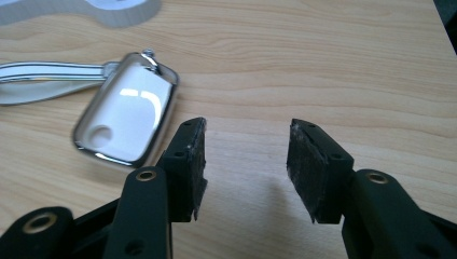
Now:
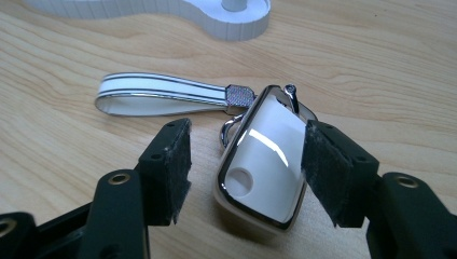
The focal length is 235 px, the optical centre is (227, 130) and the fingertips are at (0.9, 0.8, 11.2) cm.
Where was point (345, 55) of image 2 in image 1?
[228, 22]
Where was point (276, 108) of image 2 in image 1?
[139, 73]
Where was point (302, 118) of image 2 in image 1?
[166, 78]
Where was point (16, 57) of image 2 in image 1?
out of view
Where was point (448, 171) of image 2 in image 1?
[304, 102]
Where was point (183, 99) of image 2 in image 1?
[60, 79]
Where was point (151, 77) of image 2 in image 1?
[28, 64]
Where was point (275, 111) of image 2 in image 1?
[138, 75]
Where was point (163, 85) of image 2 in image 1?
[39, 70]
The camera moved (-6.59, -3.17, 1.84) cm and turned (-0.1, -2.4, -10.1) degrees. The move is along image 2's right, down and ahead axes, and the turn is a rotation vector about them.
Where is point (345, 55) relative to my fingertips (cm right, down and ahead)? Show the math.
Same point in image 1: (228, 22)
Lens distortion: small
With the camera's turn undone = (228, 22) rotated by (0.1, 2.4, 10.1) degrees = (257, 24)
Shift in x = 257 − 345 = -88 px
Pixels from centre = 257 − 227 = 30 px
Depth = (focal length × move right − pixels from centre × move ahead) / shift = (235 × (-6.59) − 30 × 1.84) / (-88) = (-1548.65 − 55.2) / (-88) = -1603.85 / (-88) = 18.2 cm
Right of the camera = (x − centre x) × depth / focal length = (345 − 227) × 18.2 / 235 = 9.1 cm
Down from the camera = (y − centre y) × depth / focal length = (55 − 130) × 18.2 / 235 = -5.8 cm
Offset = (right, down, depth) − fingertips = (9.1, -5.8, 18.2) − (0.9, 0.8, 11.2) = (8.2, -6.6, 7.0) cm
Would closing now pinch that exact spot? no
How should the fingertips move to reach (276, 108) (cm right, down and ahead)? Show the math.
Same point in image 1: (139, 73)
Lens distortion: small
With the camera's turn undone = (139, 73) rotated by (0.1, 2.4, 10.1) degrees = (161, 60)
Shift in x = 161 − 276 = -115 px
Pixels from centre = 161 − 227 = -66 px
Depth = (focal length × move right − pixels from centre × move ahead) / shift = (235 × (-6.59) − (-66) × 1.84) / (-115) = (-1548.65 − (-121.44)) / (-115) = -1427.21 / (-115) = 12.4 cm
Right of the camera = (x − centre x) × depth / focal length = (276 − 227) × 12.4 / 235 = 2.6 cm
Down from the camera = (y − centre y) × depth / focal length = (108 − 130) × 12.4 / 235 = -1.2 cm
Offset = (right, down, depth) − fingertips = (2.6, -1.2, 12.4) − (0.9, 0.8, 11.2) = (1.7, -2.0, 1.2) cm
Would closing now pinch that exact spot? no
